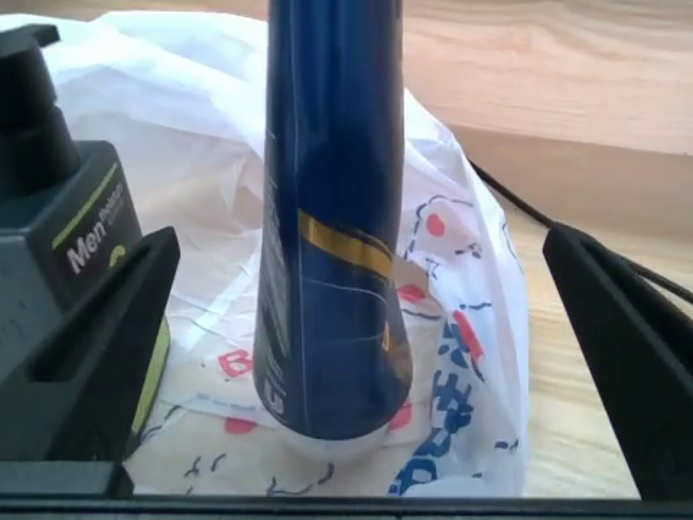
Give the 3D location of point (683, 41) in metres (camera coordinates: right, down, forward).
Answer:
(0.233, -0.152, 0.334)

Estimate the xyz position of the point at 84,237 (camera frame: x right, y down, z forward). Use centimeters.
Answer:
(-7.4, -0.6, 13.0)

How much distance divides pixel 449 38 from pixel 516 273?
25.7 cm

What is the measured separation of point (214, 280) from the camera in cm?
24.4

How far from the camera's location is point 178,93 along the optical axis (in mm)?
232

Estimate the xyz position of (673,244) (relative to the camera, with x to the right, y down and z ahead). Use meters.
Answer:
(0.192, -0.009, 0.284)

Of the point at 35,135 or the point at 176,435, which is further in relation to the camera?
the point at 176,435

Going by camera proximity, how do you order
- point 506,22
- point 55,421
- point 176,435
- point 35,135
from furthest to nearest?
point 506,22, point 176,435, point 35,135, point 55,421

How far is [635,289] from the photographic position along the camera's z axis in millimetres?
96

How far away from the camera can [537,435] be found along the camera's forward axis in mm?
182

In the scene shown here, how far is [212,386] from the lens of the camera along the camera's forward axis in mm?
193

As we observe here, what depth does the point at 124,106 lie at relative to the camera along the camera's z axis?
221 mm

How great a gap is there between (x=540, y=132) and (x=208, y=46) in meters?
0.281

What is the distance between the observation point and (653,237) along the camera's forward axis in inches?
11.37

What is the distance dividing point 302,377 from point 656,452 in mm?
75

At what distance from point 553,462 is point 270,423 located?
105 millimetres

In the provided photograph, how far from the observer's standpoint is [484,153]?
0.373 meters

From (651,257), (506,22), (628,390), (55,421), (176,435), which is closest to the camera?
(55,421)

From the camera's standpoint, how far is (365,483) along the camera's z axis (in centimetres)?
16.3

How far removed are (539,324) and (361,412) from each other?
0.129m

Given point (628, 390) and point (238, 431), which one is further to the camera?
point (238, 431)

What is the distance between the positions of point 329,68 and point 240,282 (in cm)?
18.9

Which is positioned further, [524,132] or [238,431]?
[524,132]
